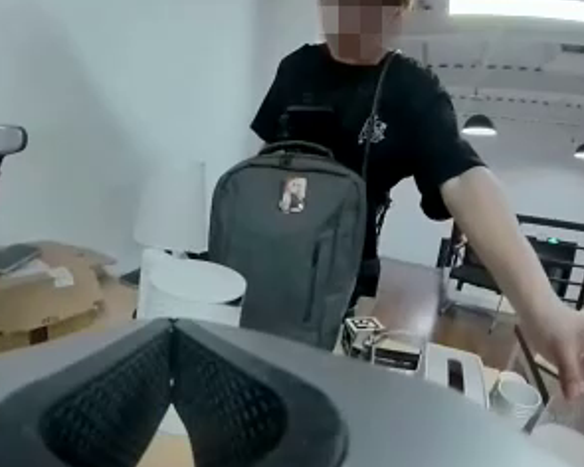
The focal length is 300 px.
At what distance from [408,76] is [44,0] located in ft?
2.90

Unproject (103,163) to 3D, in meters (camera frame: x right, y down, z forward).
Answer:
(-0.500, -0.182, 0.676)

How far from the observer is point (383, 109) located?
66.7 cm

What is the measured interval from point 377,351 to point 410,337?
9.1cm

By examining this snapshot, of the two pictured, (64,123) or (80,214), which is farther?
(80,214)

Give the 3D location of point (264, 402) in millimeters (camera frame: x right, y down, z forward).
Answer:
(-5, 46, 79)

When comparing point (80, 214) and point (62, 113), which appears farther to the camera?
point (80, 214)

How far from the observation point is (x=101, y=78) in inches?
23.48

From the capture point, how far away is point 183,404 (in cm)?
10.3

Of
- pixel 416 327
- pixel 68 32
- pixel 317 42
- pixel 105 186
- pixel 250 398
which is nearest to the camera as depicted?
pixel 250 398

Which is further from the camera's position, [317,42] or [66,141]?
[317,42]

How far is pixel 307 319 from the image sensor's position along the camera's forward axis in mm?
625

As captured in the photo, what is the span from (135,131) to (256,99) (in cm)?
74.7

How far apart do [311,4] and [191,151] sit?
98.2 centimetres

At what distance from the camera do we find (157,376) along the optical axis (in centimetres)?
9.7

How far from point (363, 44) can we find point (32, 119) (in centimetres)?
78.5

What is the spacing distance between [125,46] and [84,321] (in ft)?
2.45

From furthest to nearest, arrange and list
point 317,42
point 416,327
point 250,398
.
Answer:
point 416,327 > point 317,42 > point 250,398

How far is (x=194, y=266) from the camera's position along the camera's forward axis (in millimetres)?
435

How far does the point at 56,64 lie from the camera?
1.538ft

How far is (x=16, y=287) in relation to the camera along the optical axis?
0.36 metres

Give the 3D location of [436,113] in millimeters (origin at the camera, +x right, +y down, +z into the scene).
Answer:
(325, -239, 631)

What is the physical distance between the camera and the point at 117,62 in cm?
62.7
